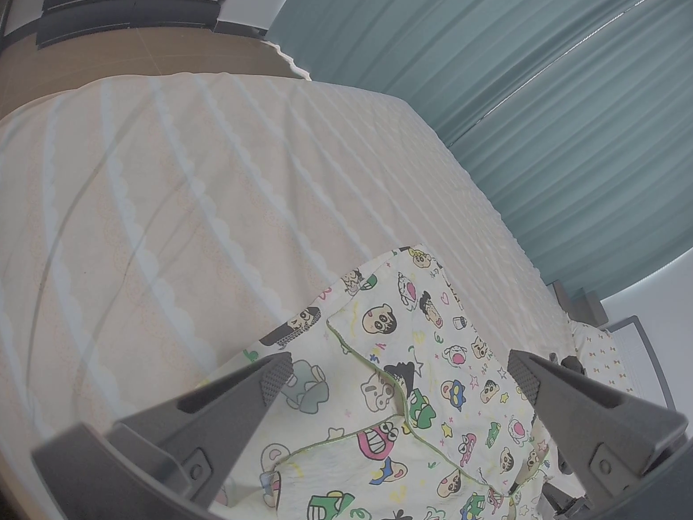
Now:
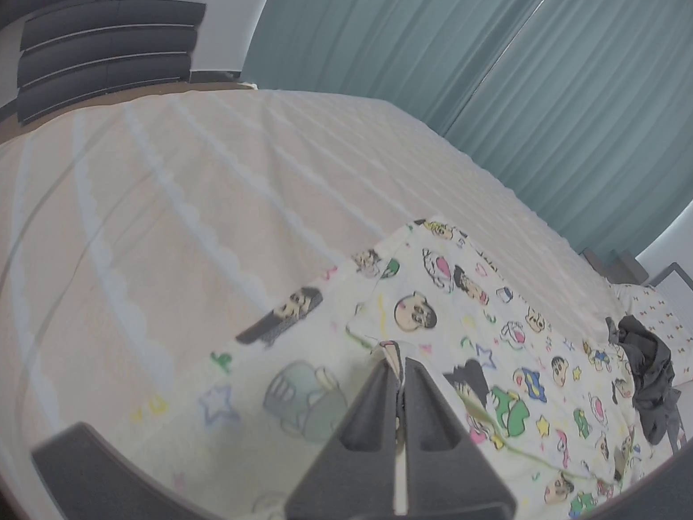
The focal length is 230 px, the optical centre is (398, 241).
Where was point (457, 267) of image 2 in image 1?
[425, 293]
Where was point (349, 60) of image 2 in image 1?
[376, 48]
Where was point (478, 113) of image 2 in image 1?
[487, 133]
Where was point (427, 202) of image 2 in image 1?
[415, 227]
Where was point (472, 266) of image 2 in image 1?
[438, 294]
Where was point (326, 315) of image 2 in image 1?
[322, 327]
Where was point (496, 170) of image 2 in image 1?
[490, 190]
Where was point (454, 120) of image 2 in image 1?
[462, 133]
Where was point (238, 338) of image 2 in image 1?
[262, 341]
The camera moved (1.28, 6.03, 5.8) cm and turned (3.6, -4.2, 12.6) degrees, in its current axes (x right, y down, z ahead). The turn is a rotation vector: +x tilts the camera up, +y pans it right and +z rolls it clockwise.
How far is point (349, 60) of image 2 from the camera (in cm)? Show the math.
In image 1: (376, 48)
Lens distortion: too large to triangulate
Depth ≈ 121.3 cm
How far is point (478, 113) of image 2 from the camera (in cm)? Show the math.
In image 1: (487, 133)
Lens distortion: too large to triangulate
Depth ≈ 117.3 cm
